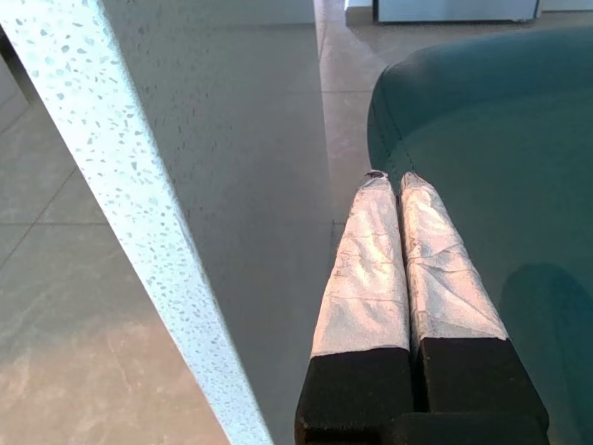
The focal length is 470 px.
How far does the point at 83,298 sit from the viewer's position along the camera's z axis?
99.5 centimetres

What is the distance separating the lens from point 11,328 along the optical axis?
960 mm

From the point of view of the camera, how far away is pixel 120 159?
0.210 meters

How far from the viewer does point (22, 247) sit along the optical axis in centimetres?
112.6

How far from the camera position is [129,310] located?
0.959 metres

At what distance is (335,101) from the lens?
144.8 centimetres

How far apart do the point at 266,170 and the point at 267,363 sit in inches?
6.77

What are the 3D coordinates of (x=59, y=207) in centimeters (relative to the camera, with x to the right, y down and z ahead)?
(-57.8, -3.9, 121.9)

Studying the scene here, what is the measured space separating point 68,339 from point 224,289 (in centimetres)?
75.1

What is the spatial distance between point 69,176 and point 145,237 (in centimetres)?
119.0

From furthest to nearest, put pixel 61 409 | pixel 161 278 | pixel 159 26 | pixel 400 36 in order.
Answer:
1. pixel 400 36
2. pixel 61 409
3. pixel 161 278
4. pixel 159 26

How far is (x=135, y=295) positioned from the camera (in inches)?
38.78

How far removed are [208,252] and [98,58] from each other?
5.00 inches

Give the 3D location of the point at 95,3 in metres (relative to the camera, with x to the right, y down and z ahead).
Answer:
(-0.067, -0.074, 0.162)

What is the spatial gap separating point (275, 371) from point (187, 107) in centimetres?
29.8

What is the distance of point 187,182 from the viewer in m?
0.242

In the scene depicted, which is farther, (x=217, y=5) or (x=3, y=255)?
(x=3, y=255)

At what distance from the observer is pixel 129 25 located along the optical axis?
0.182 metres

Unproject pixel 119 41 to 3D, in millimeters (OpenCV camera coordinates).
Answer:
(-63, -66, 175)

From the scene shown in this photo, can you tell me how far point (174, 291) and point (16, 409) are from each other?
72.9cm

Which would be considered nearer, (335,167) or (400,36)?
(335,167)

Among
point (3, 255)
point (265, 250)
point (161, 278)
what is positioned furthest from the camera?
point (3, 255)

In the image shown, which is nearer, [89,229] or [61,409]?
[61,409]
